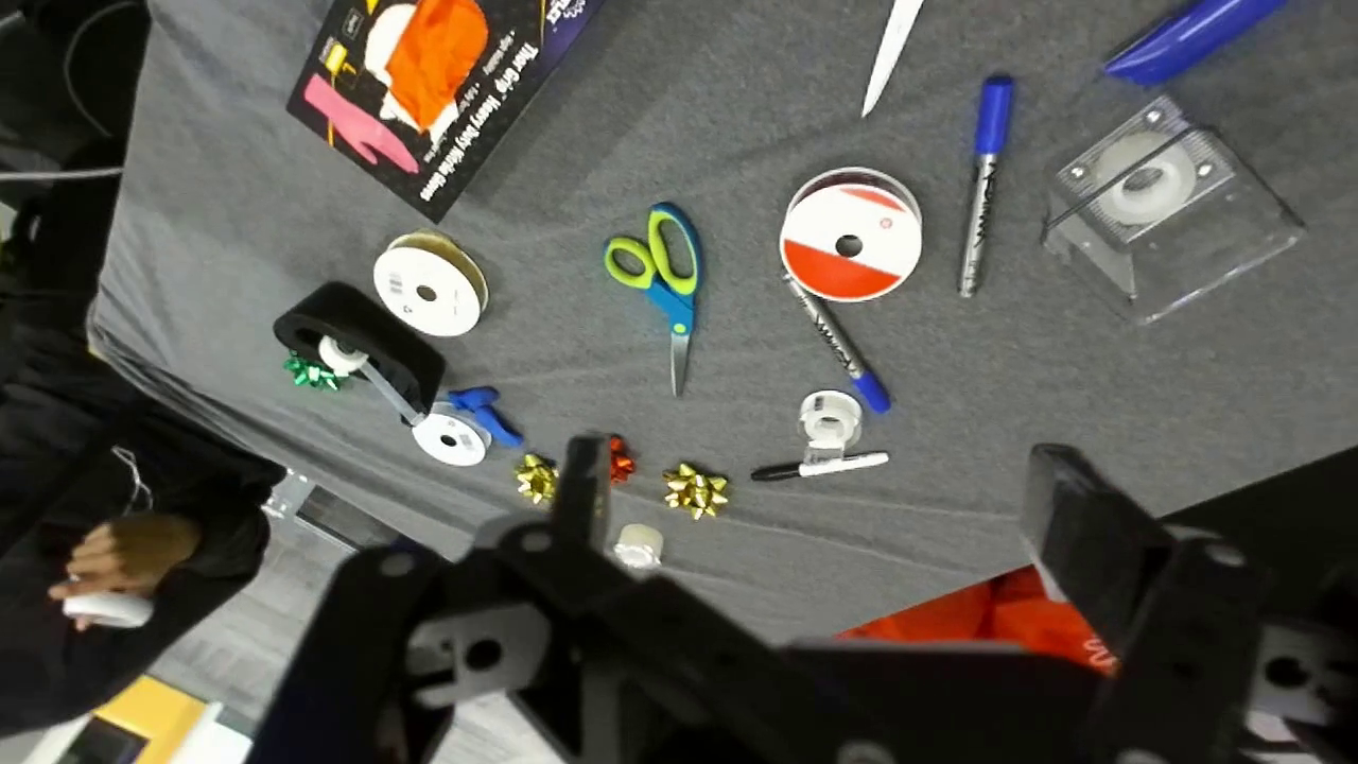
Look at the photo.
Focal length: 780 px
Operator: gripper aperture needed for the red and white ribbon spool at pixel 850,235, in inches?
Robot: 3.9 inches
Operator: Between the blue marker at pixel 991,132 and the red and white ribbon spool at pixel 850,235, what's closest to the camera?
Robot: the blue marker
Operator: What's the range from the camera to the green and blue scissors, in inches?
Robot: 26.1 inches
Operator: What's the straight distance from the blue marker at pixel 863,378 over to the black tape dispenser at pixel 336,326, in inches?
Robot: 19.3 inches
